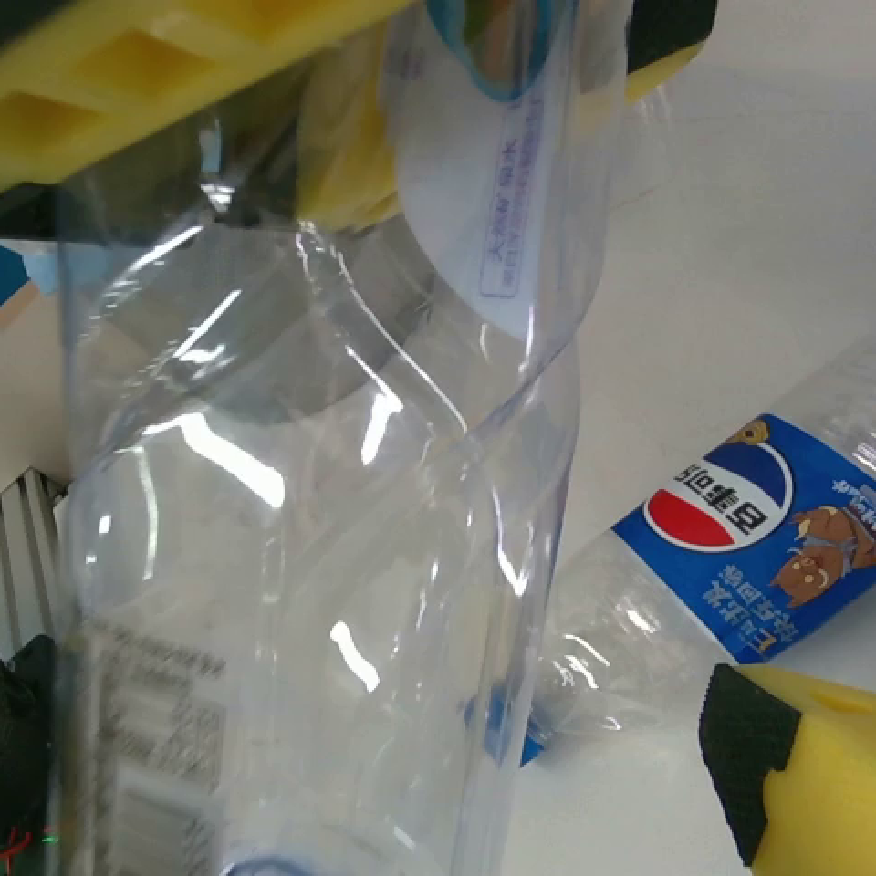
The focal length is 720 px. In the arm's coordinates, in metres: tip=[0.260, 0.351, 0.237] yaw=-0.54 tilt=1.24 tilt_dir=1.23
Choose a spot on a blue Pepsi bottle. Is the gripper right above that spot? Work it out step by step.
Blue Pepsi bottle: pixel (758, 521)
Spot straight below the gripper: below the image
Error right in the image ≈ 0.067 m
Error up in the image ≈ 0.109 m
Image right, in the arm's axes = (cos(yaw), sin(yaw)) = (cos(-0.54), sin(-0.54)) = (0.858, -0.514)
Image up, in the arm's axes = (-sin(yaw), cos(yaw)) = (0.514, 0.858)
Move = error right × image right + error up × image up = 0.067 × (0.858, -0.514) + 0.109 × (0.514, 0.858) = (0.114, 0.059) m
Target = tip + move = (0.260, 0.351) + (0.114, 0.059) = (0.374, 0.410) m
Distance to move = √(0.114² + 0.059²) = 0.128 m
Lined up (within 0.02 m)? 0.128 ≥ 0.02, so no
